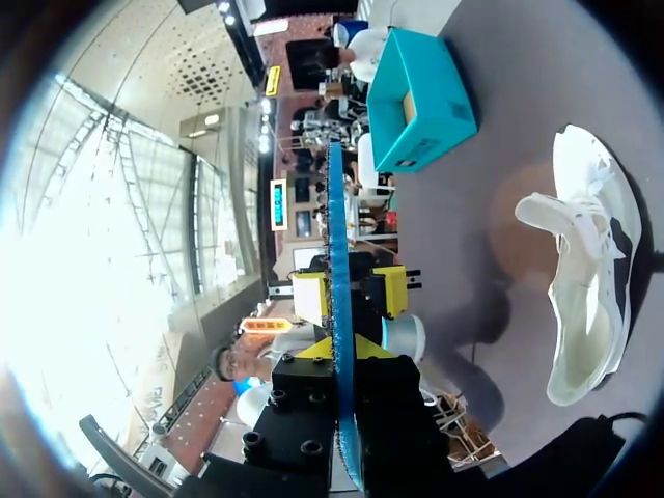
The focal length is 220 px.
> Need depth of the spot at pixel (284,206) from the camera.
around 265.3 in
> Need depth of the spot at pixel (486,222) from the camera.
around 14.3 in
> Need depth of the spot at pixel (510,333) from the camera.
around 11.4 in
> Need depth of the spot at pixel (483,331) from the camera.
around 14.7 in
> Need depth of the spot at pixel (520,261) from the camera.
around 10.9 in
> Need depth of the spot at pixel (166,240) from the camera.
around 178.6 in
